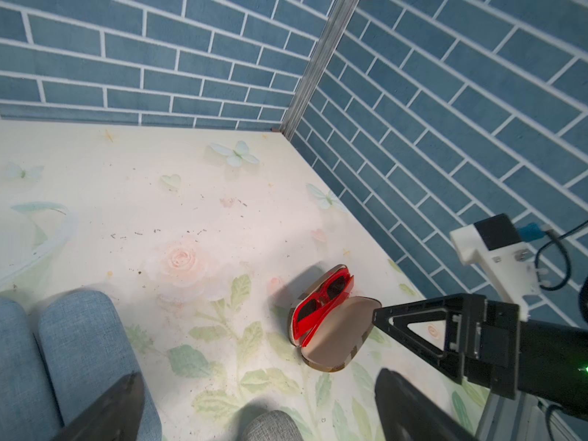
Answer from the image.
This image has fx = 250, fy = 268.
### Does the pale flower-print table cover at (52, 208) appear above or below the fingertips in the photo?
The pale flower-print table cover at (52, 208) appears above the fingertips in the photo.

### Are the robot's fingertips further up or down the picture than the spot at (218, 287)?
In the picture, the robot's fingertips appear further down.

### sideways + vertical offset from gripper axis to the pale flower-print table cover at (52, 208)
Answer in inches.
To line the gripper up with the pale flower-print table cover at (52, 208) in its own frame, it should move 10 in left and 1 in down.

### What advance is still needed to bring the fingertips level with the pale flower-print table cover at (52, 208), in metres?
The pale flower-print table cover at (52, 208) is 0.23 m ahead.

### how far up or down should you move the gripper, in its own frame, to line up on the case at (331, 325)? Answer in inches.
The up/down move of the end effector in its own frame that lines it up with the case at (331, 325) is 7 in down.

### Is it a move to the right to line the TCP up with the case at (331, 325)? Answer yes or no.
Yes.

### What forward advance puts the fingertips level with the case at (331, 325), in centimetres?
Something like 20 cm.

